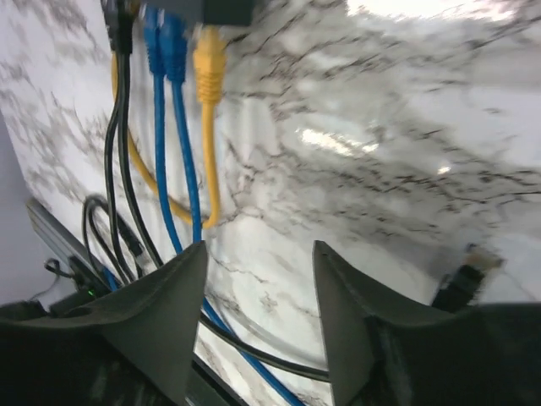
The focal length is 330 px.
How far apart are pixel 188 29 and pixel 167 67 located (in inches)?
1.29

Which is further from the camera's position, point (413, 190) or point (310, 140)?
point (310, 140)

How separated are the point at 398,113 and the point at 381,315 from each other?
87 millimetres

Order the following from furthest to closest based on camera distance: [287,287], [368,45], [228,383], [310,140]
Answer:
[228,383] > [287,287] > [310,140] > [368,45]

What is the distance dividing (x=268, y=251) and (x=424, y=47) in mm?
137

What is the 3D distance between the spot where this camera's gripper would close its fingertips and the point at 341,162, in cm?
5.4

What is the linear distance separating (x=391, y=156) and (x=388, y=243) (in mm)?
40

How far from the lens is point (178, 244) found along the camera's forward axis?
250 mm

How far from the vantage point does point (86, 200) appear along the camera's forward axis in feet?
1.283

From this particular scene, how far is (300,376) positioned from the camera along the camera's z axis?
232 mm

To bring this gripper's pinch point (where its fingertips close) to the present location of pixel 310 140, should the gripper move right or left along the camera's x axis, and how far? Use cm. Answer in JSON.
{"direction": "right", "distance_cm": 2.4}

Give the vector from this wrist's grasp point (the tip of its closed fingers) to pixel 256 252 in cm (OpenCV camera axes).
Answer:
(-0.4, 1.1, 6.6)

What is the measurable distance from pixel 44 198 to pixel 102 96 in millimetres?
353

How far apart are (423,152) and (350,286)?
6.5 cm

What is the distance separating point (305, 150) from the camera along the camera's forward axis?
161mm

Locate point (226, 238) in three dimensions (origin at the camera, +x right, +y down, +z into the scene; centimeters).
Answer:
(-3.3, 2.3, 23.2)

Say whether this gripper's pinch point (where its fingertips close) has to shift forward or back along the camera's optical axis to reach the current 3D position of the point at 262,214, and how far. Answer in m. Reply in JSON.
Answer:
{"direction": "forward", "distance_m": 0.049}

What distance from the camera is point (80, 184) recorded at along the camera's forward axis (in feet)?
1.290

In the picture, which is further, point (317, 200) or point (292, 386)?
point (292, 386)

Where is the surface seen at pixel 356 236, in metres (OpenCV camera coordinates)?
(0.040, 0.015, 0.160)

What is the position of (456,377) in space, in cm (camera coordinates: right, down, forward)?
(2.3, 2.1, 4.1)

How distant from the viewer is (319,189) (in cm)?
16.5

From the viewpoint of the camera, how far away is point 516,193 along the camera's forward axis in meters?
0.111

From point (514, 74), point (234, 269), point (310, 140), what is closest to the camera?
point (514, 74)

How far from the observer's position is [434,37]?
0.362 feet

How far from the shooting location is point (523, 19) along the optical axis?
95 mm

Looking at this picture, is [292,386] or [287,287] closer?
[287,287]
